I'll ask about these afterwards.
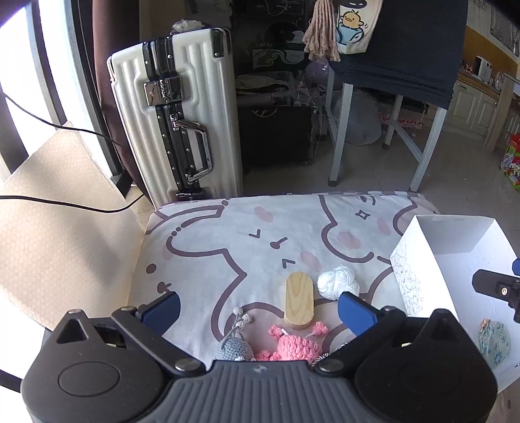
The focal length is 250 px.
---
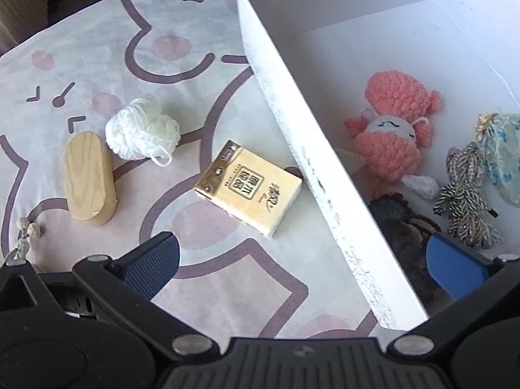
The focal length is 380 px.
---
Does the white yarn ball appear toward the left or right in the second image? left
